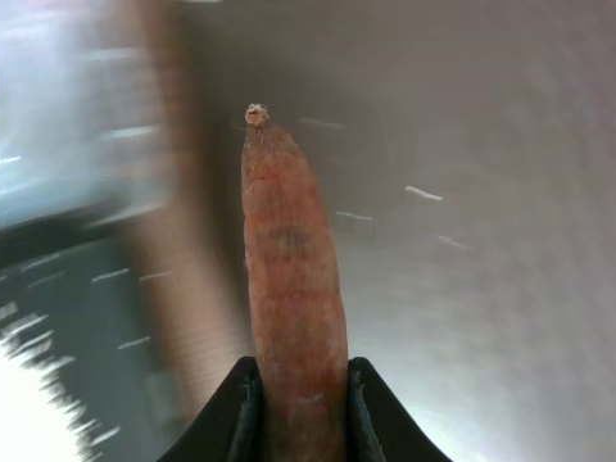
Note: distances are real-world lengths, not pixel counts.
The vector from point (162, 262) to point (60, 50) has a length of 13.1 cm.
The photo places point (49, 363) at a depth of 21.8 cm.
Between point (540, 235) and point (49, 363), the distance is 27.2 cm.
